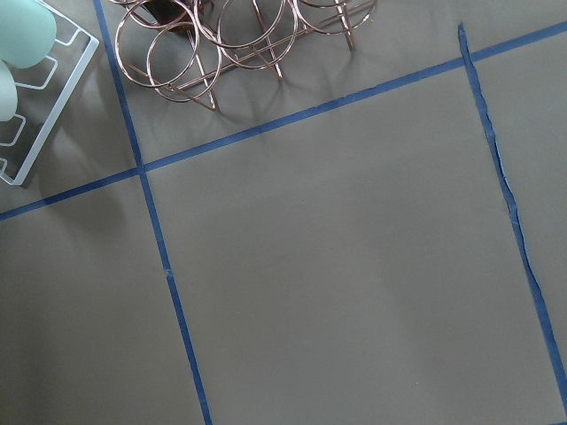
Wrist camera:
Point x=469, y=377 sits 0.443 m from the camera.
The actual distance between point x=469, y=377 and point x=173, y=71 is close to 0.493 m.
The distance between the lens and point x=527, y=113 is 0.424 m.
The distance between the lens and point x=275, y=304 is 0.489 m.
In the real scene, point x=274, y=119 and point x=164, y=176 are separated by 0.156 m, point to point.
